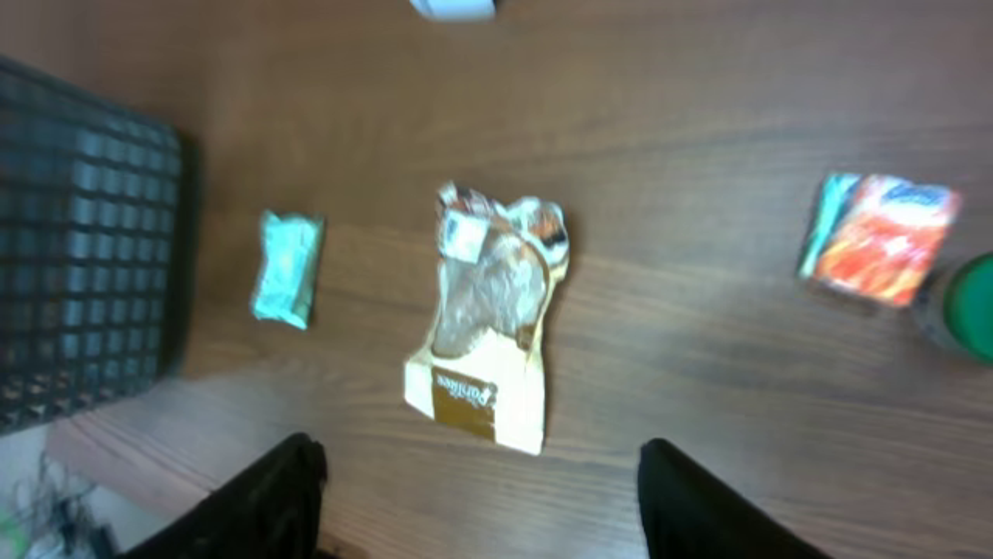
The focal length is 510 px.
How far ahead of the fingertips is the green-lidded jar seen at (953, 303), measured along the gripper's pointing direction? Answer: About 0.180 m.
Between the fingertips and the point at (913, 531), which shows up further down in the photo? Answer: The point at (913, 531).
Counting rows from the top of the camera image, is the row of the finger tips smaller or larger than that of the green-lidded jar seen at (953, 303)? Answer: Larger.
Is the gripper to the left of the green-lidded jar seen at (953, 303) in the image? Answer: yes
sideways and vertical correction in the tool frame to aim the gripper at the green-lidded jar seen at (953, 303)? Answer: Right by 0.259 m / down by 0.059 m.
